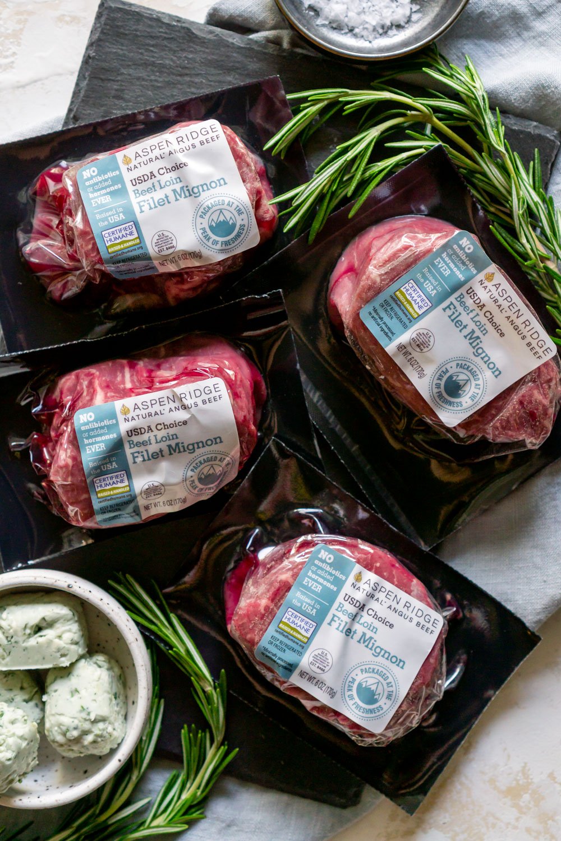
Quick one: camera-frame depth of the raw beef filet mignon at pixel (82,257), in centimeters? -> ~42.1 cm
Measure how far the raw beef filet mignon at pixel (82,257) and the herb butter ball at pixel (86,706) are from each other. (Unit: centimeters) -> ~16.7 cm
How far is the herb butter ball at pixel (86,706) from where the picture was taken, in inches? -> ~16.2 in
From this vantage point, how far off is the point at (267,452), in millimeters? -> ~433 mm
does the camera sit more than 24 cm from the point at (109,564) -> yes
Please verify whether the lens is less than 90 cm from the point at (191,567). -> yes
